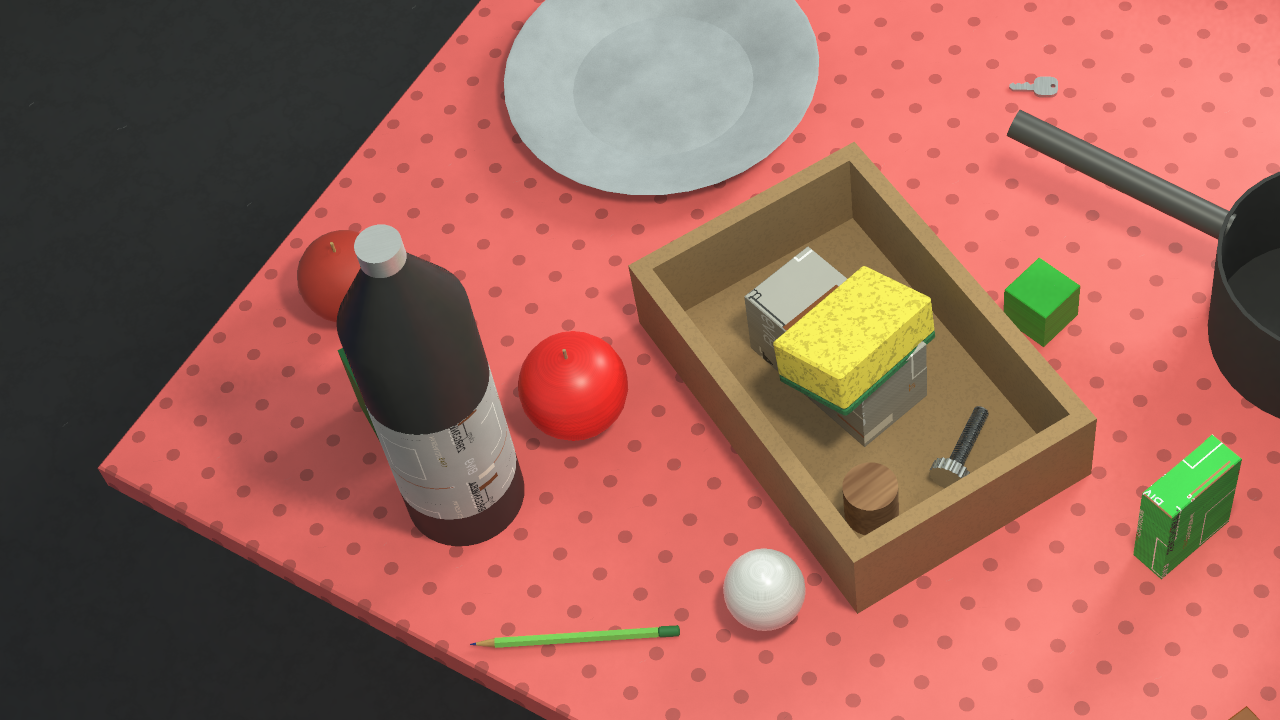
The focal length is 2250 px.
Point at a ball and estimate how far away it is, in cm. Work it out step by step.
Pixel: (764, 589)
Endpoints: (735, 560), (793, 618)
Apparent span = sqrt((793 - 735)^2 + (618 - 560)^2) = 82 px
Physical span: about 5.6 cm
Depth = focal length * physical span / apparent span = 2250 * 5.6 / 82 = 153.7 cm
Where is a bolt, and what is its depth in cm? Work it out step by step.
Pixel: (961, 451)
Endpoints: (938, 484), (983, 424)
Apparent span = sqrt((983 - 938)^2 + (484 - 424)^2) = 75 px
Physical span: about 5.6 cm
Depth = focal length * physical span / apparent span = 2250 * 5.6 / 75 = 168.0 cm
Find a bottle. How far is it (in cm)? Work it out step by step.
Pixel: (429, 392)
Endpoints: (365, 404), (488, 363)
Apparent span = sqrt((488 - 365)^2 + (404 - 363)^2) = 130 px
Physical span: about 8.5 cm
Depth = focal length * physical span / apparent span = 2250 * 8.5 / 130 = 147.1 cm
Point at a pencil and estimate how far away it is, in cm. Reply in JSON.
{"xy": [581, 637], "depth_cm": 157.5}
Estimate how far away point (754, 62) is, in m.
1.851
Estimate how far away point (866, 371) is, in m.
1.564
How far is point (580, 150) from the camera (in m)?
1.812
